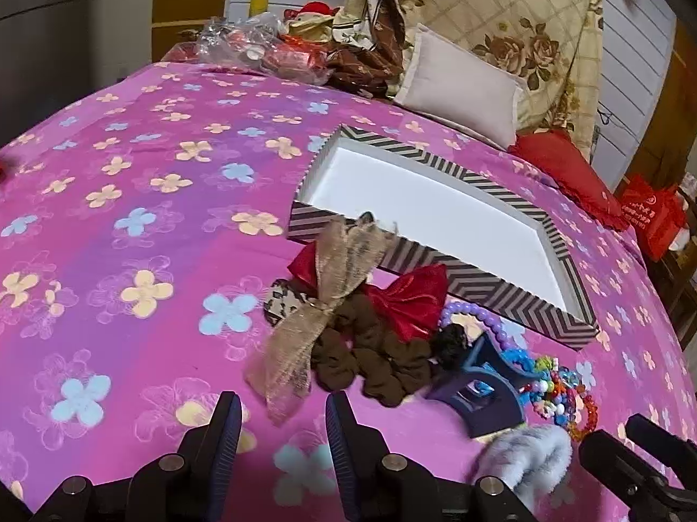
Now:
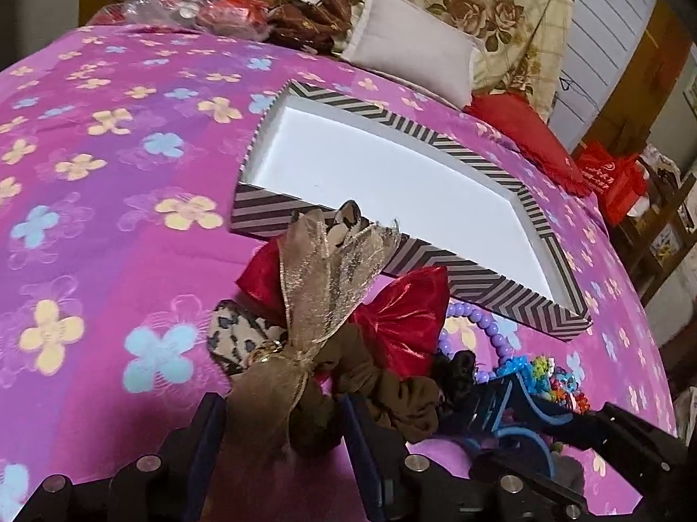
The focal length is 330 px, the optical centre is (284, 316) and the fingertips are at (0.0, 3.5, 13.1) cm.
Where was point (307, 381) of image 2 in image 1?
[328, 324]
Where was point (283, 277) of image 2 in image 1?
[317, 260]
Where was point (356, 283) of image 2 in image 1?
[364, 260]
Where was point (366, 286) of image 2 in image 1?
[372, 264]
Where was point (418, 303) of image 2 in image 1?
[421, 289]
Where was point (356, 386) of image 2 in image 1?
[366, 341]
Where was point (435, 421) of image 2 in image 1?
[427, 373]
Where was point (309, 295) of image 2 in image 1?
[333, 267]
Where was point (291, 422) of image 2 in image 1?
[313, 353]
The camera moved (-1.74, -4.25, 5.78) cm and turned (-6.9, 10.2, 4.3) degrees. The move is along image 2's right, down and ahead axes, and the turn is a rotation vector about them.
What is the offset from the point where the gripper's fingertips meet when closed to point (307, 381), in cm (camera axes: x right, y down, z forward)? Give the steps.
In image 1: (328, 324)
Lens distortion: small
Without the rotation = (328, 324) rotated by (6.9, -10.2, -4.3) degrees = (268, 283)
Parallax in y = 283 − 381 = -98 px
Pixels from centre = 283 − 316 = -33 px
Depth = (focal length × move down − pixels from centre × move ahead) ÷ parallax = (330 × (-4.25) − (-33) × 5.78) ÷ (-98) = (-1402.5 − (-190.74)) ÷ (-98) = -1211.76 ÷ (-98) = 12.4 cm
Right of the camera = (x − centre x) × depth ÷ focal length = (307 − 284) × 12.4 ÷ 330 = 0.9 cm
Down from the camera = (y − centre y) × depth ÷ focal length = (381 − 316) × 12.4 ÷ 330 = 2.4 cm
Offset = (right, down, depth) − fingertips = (0.9, 2.4, 12.4) − (0.0, 3.5, 13.1) = (0.9, -1.1, -0.7) cm
If I closed now, would that point be between the fingertips? maybe
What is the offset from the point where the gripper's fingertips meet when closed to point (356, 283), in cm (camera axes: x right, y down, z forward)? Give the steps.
In image 1: (364, 260)
Lens distortion: small
Without the rotation = (364, 260) rotated by (6.9, -10.2, -4.3) degrees = (299, 216)
Parallax in y = 216 − 283 = -67 px
Pixels from centre = 216 − 316 = -100 px
Depth = (focal length × move down − pixels from centre × move ahead) ÷ parallax = (330 × (-4.25) − (-100) × 5.78) ÷ (-67) = (-1402.5 − (-578)) ÷ (-67) = -824.5 ÷ (-67) = 12.3 cm
Right of the camera = (x − centre x) × depth ÷ focal length = (356 − 284) × 12.3 ÷ 330 = 2.7 cm
Down from the camera = (y − centre y) × depth ÷ focal length = (283 − 316) × 12.3 ÷ 330 = -1.2 cm
Offset = (right, down, depth) − fingertips = (2.7, -1.2, 12.3) − (0.0, 3.5, 13.1) = (2.7, -4.7, -0.8) cm
If I closed now, would that point be between the fingertips? no
